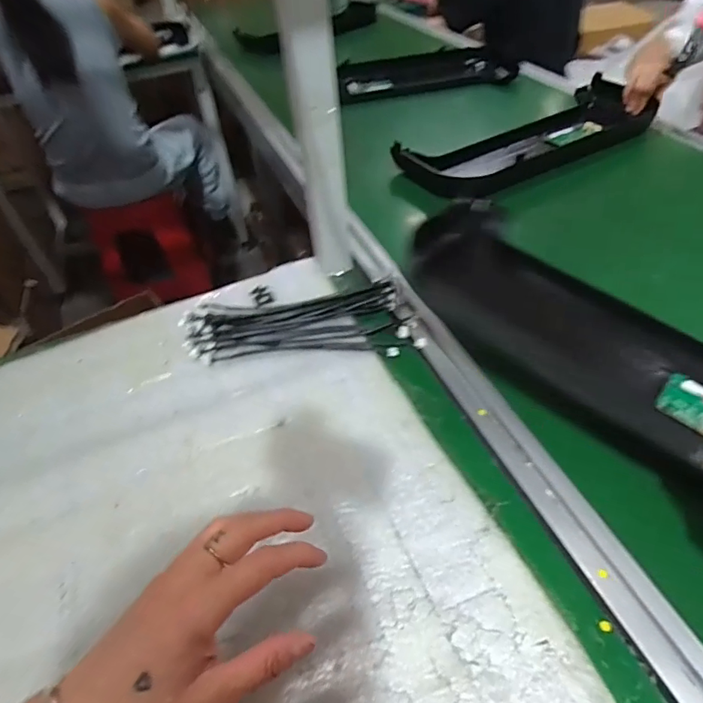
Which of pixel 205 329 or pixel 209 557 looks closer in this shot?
pixel 209 557

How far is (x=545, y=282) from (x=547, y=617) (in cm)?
29.8

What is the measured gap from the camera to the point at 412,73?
1.163m

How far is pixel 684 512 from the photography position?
0.392 m

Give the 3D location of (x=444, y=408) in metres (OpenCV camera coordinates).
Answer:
(0.094, 0.058, 0.482)

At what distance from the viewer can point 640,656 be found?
0.329 metres

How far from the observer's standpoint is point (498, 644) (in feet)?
1.097

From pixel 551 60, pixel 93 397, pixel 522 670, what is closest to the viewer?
pixel 522 670

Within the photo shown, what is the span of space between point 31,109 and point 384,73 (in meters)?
1.034

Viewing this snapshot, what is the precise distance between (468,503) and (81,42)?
1.511 metres

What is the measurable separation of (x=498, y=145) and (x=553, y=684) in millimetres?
839

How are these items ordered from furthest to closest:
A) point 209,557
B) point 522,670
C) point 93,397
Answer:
point 93,397 → point 522,670 → point 209,557

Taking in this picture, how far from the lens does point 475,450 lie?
0.445m

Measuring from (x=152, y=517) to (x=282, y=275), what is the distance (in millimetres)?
350

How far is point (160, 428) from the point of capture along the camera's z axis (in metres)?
0.479

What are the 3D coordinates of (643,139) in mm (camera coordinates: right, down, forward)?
(522, -379, 855)

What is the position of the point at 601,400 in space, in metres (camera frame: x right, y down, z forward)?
(0.226, 0.045, 0.432)

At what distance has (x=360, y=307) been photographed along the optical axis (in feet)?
1.909

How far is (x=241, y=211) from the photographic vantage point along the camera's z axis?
83.67 inches

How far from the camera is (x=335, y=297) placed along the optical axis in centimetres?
57.8

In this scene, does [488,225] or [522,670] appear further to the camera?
[488,225]

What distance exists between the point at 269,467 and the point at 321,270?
0.296 meters
